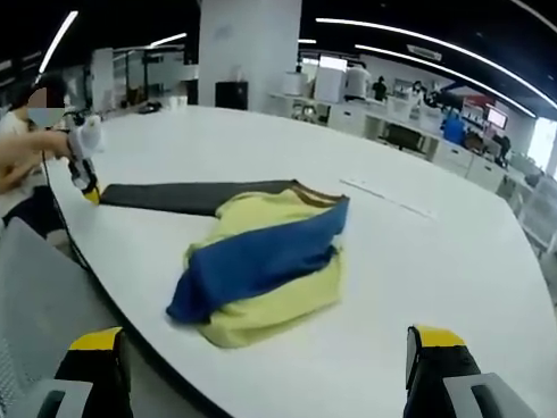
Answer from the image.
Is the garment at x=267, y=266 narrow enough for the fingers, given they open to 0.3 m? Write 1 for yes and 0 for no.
1
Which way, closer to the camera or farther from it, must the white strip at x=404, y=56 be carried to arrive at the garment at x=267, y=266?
closer
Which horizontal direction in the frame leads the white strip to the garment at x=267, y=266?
left
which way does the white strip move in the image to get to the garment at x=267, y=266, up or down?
down
